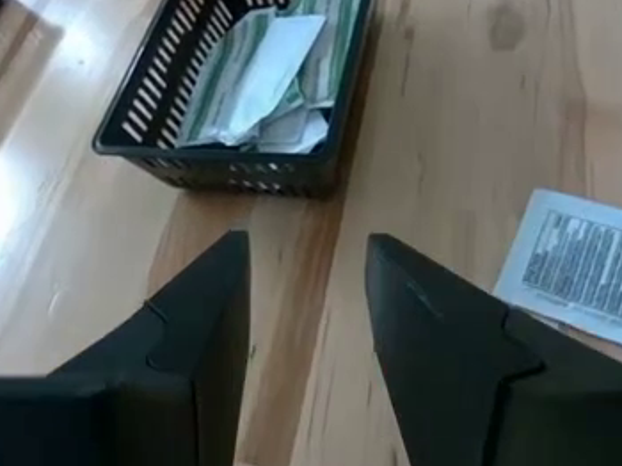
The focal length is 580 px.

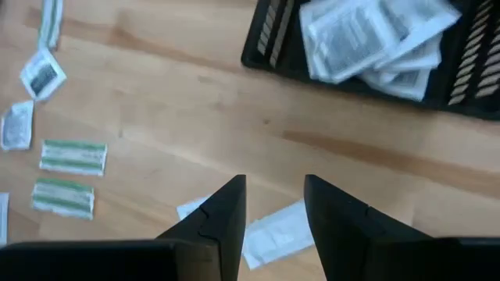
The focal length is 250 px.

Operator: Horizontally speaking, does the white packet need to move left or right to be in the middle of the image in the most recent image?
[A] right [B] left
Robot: A
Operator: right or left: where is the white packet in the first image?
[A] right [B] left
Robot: A
